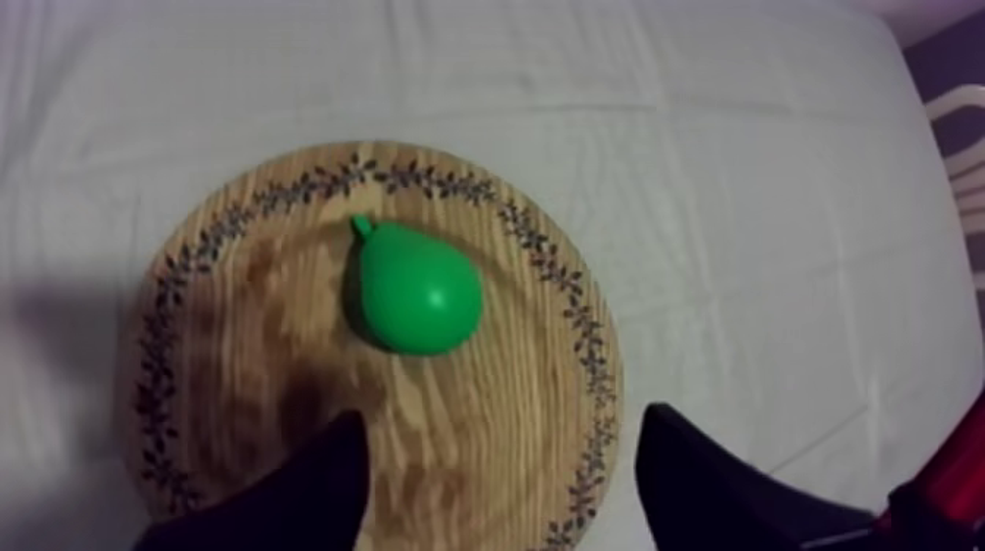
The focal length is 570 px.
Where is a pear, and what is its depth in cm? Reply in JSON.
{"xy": [415, 287], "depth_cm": 31.3}
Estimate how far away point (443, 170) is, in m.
0.367
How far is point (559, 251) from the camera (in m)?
0.385
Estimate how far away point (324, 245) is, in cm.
33.5
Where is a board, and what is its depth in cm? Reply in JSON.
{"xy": [484, 425], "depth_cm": 35.4}
